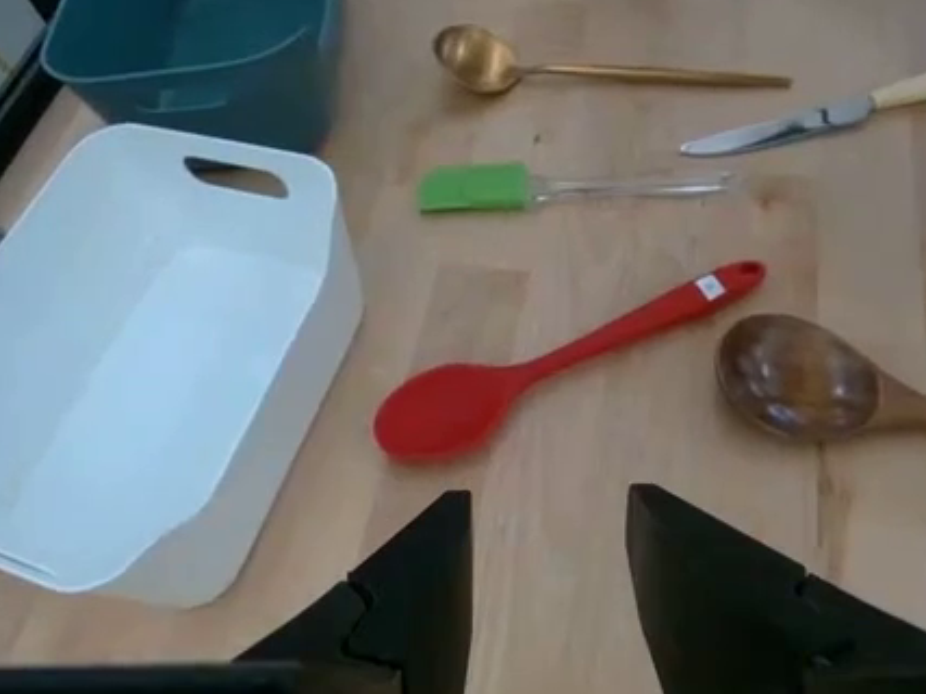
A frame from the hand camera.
is the gripper right of the white bin located at x=105, y=404
Answer yes or no.
Answer: Yes.
Looking down the gripper's axis, how far ahead of the tips is the white bin located at x=105, y=404 in mm?
Answer: Approximately 229 mm.
What is the fingertip distance to the red spoon located at x=560, y=365 in mm?
Answer: Approximately 217 mm.
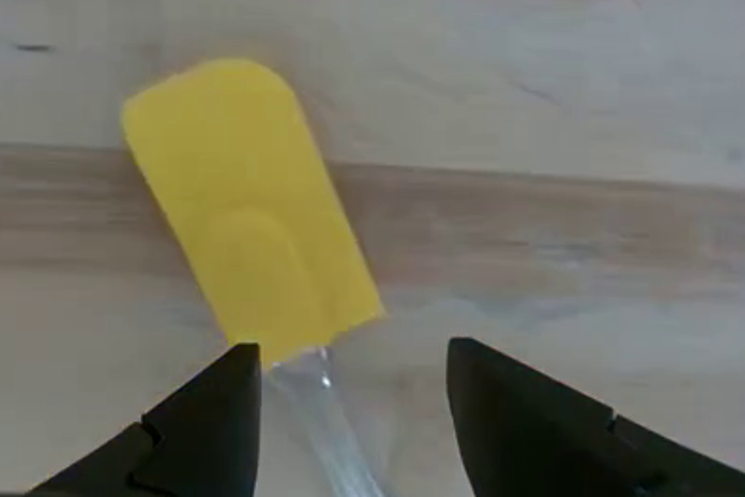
is the gripper right of the yellow spatula located at x=249, y=208
Answer yes or no.
Answer: Yes.
Looking down the gripper's axis, how far ahead of the tips is the yellow spatula located at x=249, y=208 in mm?
Answer: Approximately 18 mm.
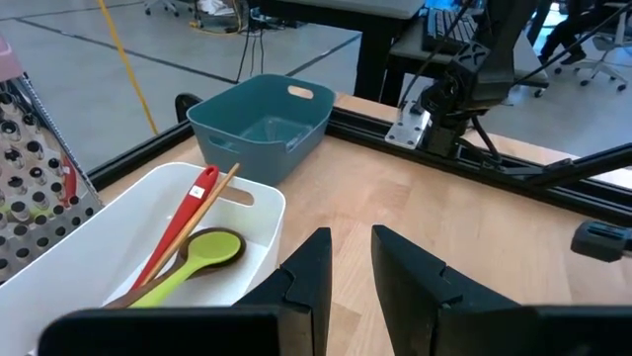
is the gripper right of the green spoon located at x=197, y=258
Answer yes or no.
Answer: Yes.
Looking down the gripper's axis, how far ahead of the tips is the red spoon located at x=183, y=222 in mm?
Answer: Approximately 150 mm.
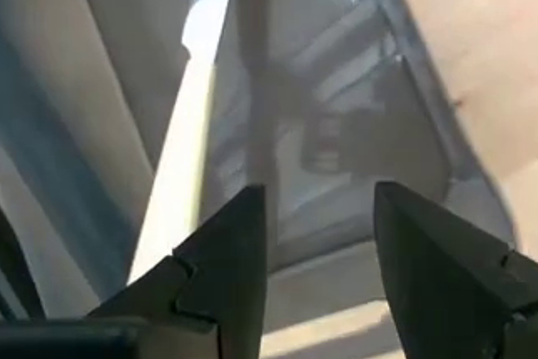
is the gripper right of the cream-handled knife located at x=203, y=52
Answer yes or no.
Answer: Yes.
Looking down the gripper's axis, how far ahead of the tips is the cream-handled knife located at x=203, y=52 in mm?
Answer: Approximately 90 mm.
